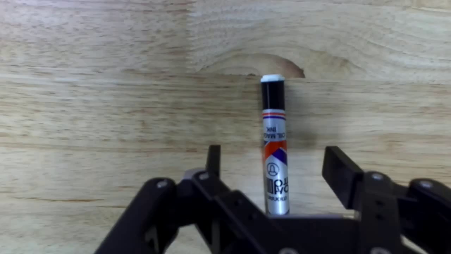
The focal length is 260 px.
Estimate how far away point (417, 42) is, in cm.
18.0
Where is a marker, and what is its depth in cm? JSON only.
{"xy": [273, 81], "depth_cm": 17.2}
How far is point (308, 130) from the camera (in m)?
0.188
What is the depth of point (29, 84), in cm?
18.2
